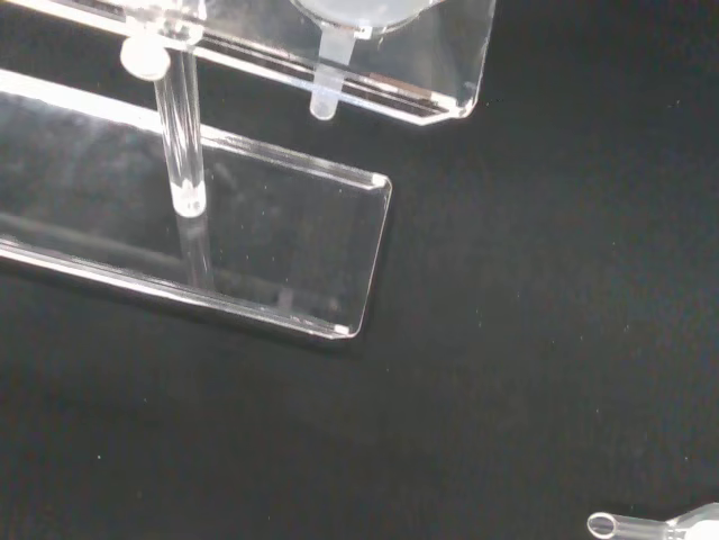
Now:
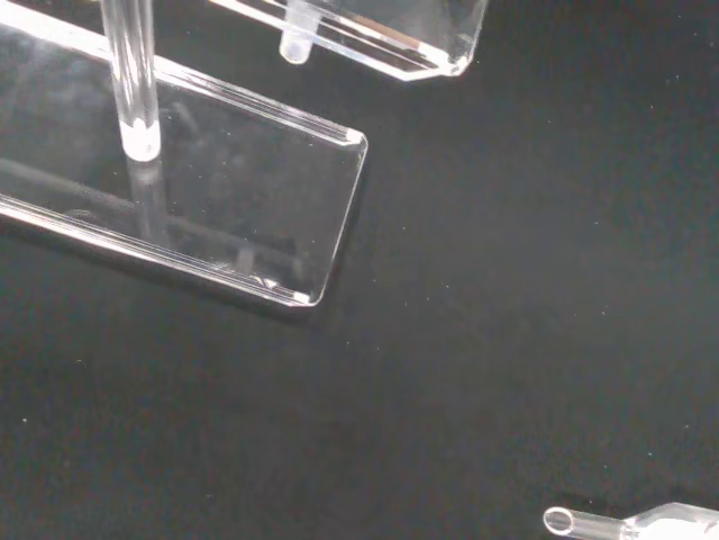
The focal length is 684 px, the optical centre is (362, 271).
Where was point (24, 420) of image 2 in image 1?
[98, 455]
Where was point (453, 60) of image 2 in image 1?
[460, 104]
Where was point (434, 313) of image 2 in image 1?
[465, 336]
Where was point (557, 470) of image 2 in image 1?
[596, 479]
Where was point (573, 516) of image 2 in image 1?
[616, 521]
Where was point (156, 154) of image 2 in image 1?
[203, 210]
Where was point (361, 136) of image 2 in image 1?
[385, 179]
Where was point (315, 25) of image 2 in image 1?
[339, 85]
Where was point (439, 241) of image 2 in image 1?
[465, 269]
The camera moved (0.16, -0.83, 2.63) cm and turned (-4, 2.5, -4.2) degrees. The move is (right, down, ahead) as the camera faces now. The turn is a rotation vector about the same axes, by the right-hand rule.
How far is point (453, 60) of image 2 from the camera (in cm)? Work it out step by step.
Same point in image 1: (460, 104)
Lens distortion: small
With the camera's turn undone = (460, 104) rotated by (4, -2.5, 4.2) degrees = (445, 60)
Parallax in x = 445 − 453 = -8 px, too small to triangulate
Depth ≈ 16.2 cm
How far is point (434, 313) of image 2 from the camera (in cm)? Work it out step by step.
Same point in image 1: (465, 336)
Lens distortion: small
With the camera's turn undone = (465, 336) rotated by (4, -2.5, 4.2) degrees = (431, 294)
Parallax in y = 294 − 313 = -19 px
Pixels from centre = 294 − 271 = 23 px
Depth = (focal length × move down − pixels from centre × move ahead) ÷ parallax = (684 × (-0.83) − 23 × 2.63) ÷ (-19) = (-567.72 − 60.49) ÷ (-19) = -628.21 ÷ (-19) = 33.1 cm
